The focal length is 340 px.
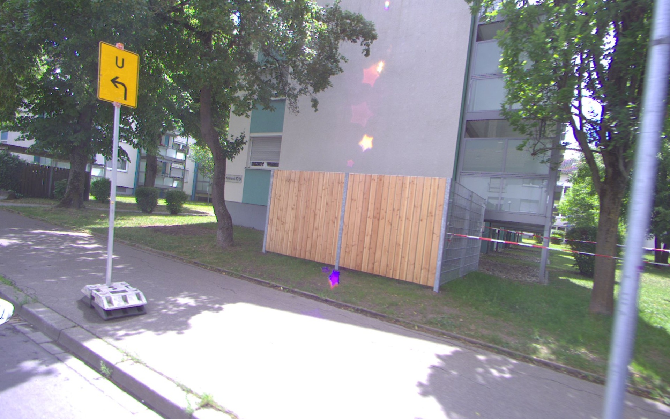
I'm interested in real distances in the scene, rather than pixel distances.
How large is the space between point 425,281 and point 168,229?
28.0ft

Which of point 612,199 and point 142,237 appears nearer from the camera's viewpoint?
point 612,199

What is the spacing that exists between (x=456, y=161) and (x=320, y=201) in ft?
15.1

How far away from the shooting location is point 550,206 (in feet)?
28.5

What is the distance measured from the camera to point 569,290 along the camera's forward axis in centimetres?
750

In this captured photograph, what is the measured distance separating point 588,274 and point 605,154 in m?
8.35

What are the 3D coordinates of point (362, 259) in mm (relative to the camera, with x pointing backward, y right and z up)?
(-6834, 514, -779)

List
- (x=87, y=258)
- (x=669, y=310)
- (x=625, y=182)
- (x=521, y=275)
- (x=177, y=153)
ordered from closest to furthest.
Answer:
(x=625, y=182), (x=87, y=258), (x=669, y=310), (x=521, y=275), (x=177, y=153)

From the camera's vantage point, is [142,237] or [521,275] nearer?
[142,237]

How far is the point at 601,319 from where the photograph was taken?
5.39 meters

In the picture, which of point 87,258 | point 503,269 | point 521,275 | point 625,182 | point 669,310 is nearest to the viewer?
point 625,182

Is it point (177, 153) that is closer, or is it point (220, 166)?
point (220, 166)

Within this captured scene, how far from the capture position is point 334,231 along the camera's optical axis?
23.7ft

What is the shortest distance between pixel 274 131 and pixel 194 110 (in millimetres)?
5649

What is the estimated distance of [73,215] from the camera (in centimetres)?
1215

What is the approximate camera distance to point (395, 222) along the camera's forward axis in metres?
6.51

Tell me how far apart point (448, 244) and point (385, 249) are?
1168 mm

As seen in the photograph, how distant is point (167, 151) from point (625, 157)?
34.2 metres

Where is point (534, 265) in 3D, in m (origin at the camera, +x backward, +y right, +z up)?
(-13.09, 7.53, -1.72)

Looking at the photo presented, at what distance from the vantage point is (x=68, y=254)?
6.61 m

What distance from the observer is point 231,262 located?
7.03 m

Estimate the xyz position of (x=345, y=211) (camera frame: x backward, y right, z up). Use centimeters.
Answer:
(-704, 18, 14)

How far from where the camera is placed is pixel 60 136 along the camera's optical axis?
1223cm
